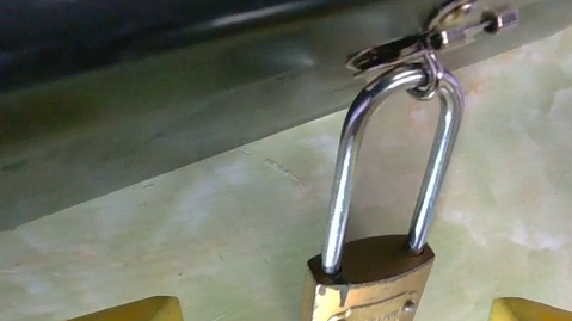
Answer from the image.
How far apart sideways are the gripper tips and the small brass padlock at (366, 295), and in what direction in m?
Around 0.007 m to the right.
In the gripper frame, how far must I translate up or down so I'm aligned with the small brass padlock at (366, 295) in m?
Moving 0.006 m down aligns it.
